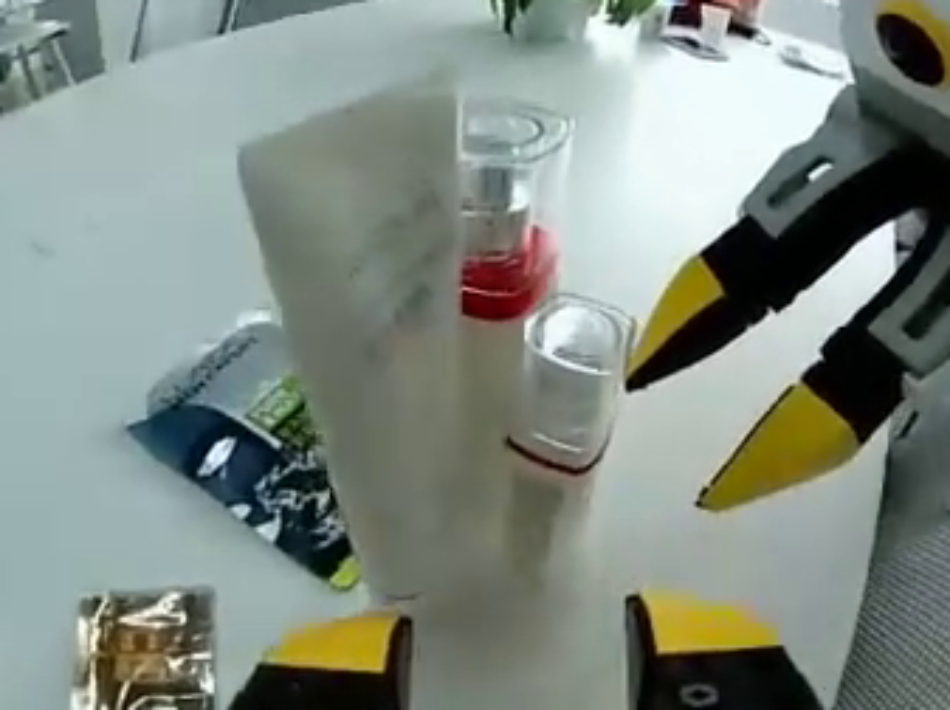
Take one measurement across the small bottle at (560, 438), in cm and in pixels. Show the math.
Real span ≈ 2.7 cm
Endpoints: (512, 428), (603, 448)
Apparent span = √((603 − 512)² + (448 − 428)²) = 93 px
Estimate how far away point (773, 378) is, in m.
0.326
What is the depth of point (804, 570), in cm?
22.9
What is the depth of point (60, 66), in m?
1.696
